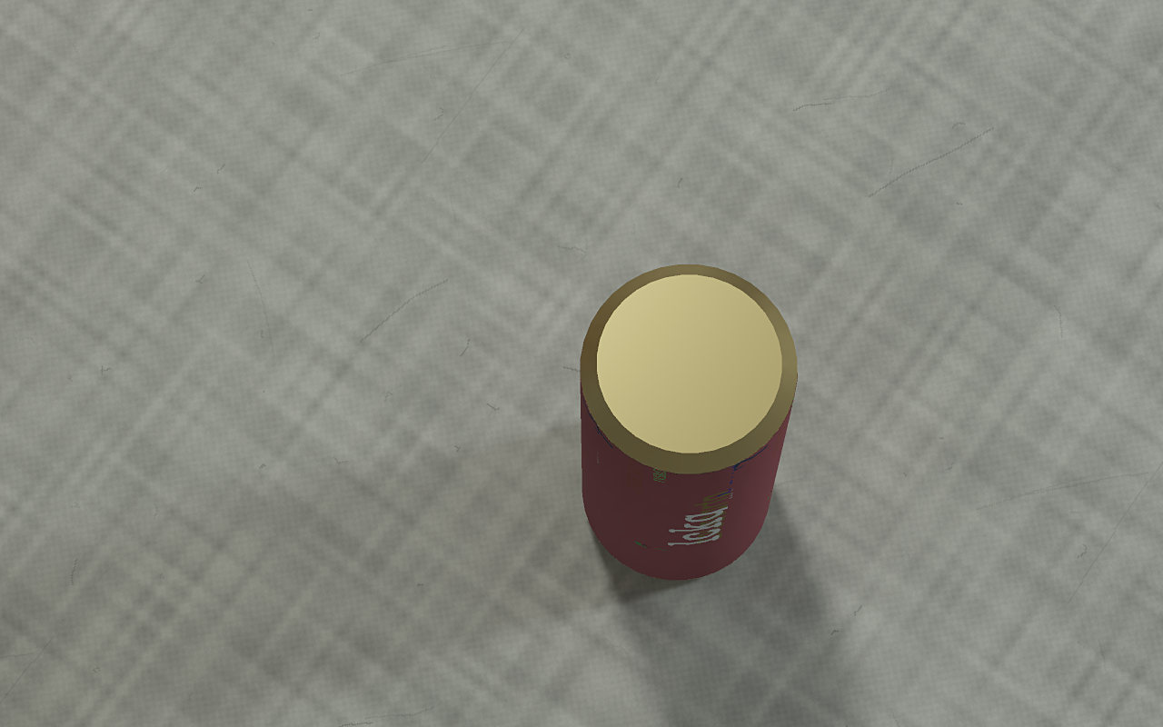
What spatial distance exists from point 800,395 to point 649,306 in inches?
5.60

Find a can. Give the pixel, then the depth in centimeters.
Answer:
(683, 418), 75.2 centimeters

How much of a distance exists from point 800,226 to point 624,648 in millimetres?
134

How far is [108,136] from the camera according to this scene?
914 millimetres

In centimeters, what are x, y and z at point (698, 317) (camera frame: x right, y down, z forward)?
(2.8, -1.1, 75.9)

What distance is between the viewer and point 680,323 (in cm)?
75.8

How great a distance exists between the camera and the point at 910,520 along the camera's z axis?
88.2 centimetres

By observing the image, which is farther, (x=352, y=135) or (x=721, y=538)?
(x=352, y=135)

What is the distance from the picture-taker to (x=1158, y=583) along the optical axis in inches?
34.51

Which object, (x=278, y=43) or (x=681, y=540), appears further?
(x=278, y=43)

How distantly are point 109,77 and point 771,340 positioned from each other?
259mm

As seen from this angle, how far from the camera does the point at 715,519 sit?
805 mm

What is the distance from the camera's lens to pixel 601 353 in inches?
29.77

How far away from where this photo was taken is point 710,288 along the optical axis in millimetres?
761

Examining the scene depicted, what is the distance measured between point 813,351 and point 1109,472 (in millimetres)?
91

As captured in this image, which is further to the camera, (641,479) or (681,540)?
(681,540)

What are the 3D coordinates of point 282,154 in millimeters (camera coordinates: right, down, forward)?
(-88, -61, 913)

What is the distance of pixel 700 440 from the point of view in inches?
29.54
